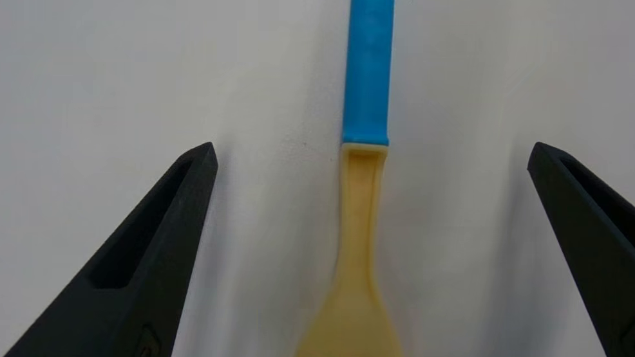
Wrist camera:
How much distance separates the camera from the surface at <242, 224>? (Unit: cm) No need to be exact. Approximately 14 cm
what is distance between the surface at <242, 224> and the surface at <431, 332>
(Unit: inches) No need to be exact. Approximately 3 in
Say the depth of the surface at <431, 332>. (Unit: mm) Approximately 140 mm
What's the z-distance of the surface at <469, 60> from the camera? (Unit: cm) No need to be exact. Approximately 14 cm
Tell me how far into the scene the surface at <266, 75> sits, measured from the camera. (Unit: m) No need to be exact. Approximately 0.14 m
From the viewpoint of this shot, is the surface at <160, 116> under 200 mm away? Yes
